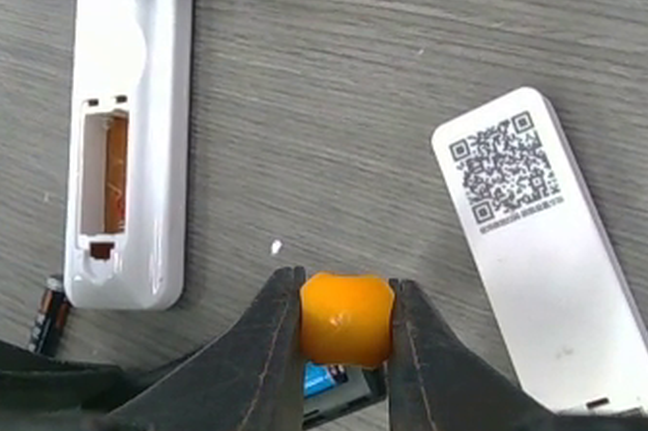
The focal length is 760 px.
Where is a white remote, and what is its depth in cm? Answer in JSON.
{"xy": [583, 356], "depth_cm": 20.1}
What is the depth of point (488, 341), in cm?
23.3
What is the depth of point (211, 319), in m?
0.28
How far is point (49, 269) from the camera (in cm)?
31.2
